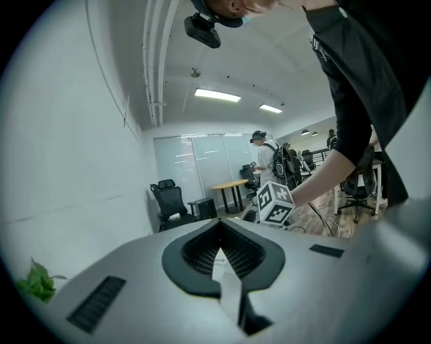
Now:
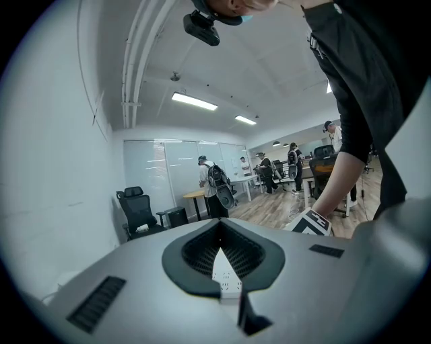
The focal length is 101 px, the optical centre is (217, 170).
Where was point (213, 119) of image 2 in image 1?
[238, 111]
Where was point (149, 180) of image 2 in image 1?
[179, 173]
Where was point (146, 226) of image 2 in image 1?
[178, 214]
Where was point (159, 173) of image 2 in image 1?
[188, 166]
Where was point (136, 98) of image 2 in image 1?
[160, 98]
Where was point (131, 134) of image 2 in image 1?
[160, 131]
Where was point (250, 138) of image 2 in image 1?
[277, 127]
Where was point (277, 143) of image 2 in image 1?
[306, 131]
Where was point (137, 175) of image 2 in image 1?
[168, 169]
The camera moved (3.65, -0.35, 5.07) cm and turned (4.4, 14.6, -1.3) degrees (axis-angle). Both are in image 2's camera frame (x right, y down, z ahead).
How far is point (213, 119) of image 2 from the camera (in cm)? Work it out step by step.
Same point in image 1: (238, 111)
Lens distortion: too large to triangulate
Depth by eye ≈ 418.5 cm
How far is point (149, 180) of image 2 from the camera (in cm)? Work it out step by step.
Same point in image 1: (179, 173)
Lens distortion: too large to triangulate
Depth by eye ≈ 232.8 cm
